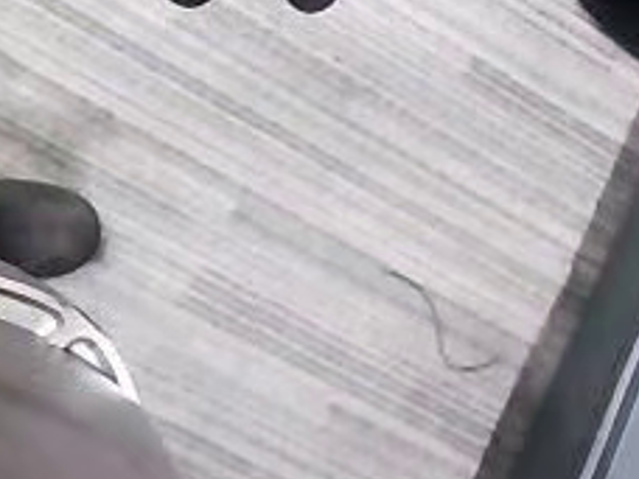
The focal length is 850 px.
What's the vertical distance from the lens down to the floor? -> The camera is at 586 millimeters.
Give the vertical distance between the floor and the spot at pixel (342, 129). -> It's 0 millimeters up.
